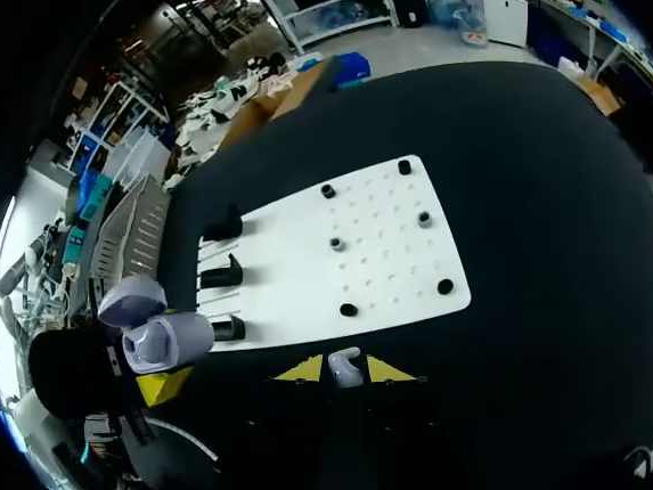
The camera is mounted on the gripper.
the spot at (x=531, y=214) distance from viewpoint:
16.3 cm
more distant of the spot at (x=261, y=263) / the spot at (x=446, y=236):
the spot at (x=261, y=263)
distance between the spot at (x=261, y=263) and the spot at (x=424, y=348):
18.0 cm
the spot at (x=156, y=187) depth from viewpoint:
39.0 cm
